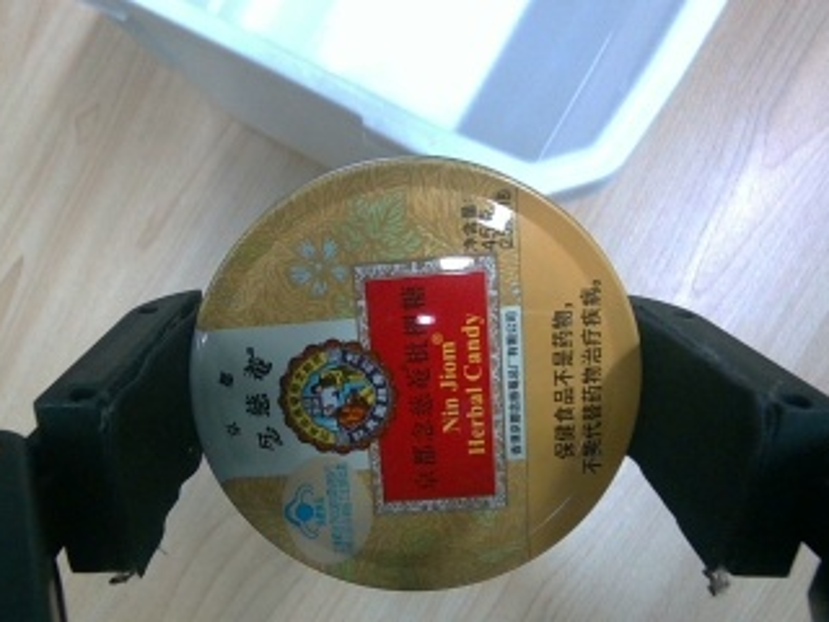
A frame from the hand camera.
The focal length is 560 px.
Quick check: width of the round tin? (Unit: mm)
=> 67 mm
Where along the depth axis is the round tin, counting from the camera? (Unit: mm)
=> 81 mm
